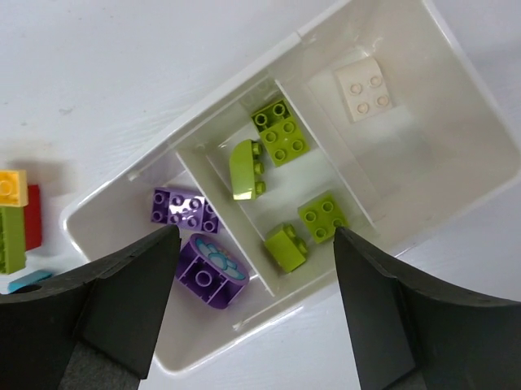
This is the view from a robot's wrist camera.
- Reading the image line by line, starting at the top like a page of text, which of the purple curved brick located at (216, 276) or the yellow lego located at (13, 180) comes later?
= the purple curved brick
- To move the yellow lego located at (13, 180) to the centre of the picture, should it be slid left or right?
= right
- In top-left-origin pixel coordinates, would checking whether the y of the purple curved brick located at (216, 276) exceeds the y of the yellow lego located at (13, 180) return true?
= yes
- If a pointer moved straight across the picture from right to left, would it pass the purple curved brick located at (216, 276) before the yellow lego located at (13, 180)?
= yes
